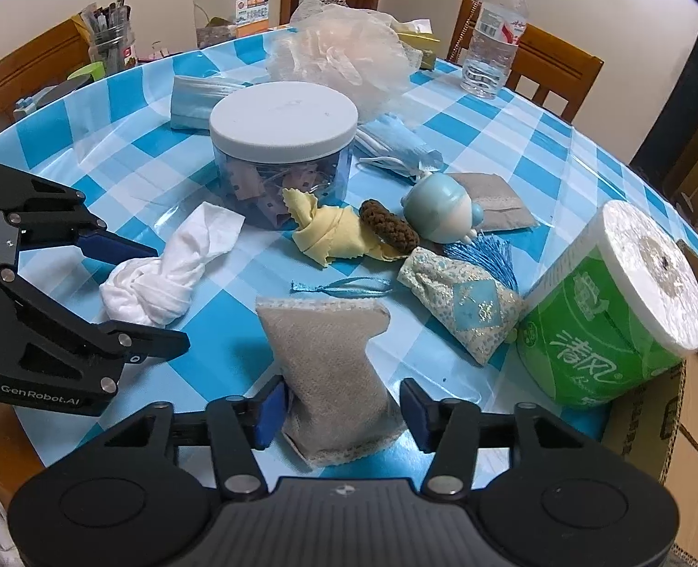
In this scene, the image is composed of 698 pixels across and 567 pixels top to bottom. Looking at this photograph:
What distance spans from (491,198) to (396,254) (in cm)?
11.1

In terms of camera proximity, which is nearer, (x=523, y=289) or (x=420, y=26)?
(x=523, y=289)

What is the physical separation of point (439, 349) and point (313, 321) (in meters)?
0.094

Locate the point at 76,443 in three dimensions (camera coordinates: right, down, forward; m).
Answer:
(-0.154, 0.087, 0.131)

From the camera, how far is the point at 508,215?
0.850 feet

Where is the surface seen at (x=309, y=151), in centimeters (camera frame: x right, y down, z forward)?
(-2.3, -7.6, 18.5)

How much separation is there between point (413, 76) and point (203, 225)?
420 millimetres

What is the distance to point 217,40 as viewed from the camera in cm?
40.4

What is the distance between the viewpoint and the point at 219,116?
0.628 ft

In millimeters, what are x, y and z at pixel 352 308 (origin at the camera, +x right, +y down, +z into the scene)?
(2, 10, 141)

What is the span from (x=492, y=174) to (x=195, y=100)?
290 mm

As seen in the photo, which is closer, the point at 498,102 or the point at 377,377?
the point at 377,377

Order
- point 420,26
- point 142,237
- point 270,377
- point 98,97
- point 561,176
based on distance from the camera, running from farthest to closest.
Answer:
point 420,26, point 561,176, point 98,97, point 142,237, point 270,377

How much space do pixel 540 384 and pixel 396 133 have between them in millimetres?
222

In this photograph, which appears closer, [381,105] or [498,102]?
[381,105]

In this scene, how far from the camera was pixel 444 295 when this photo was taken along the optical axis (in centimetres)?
19.5

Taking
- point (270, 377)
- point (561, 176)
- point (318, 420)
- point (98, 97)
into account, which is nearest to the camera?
point (318, 420)

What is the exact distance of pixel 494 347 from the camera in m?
0.186

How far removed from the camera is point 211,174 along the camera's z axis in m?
0.260

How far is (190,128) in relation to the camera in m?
0.301

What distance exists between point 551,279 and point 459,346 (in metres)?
0.070

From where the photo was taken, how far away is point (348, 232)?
0.693 feet

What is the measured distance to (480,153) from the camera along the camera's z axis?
333 millimetres
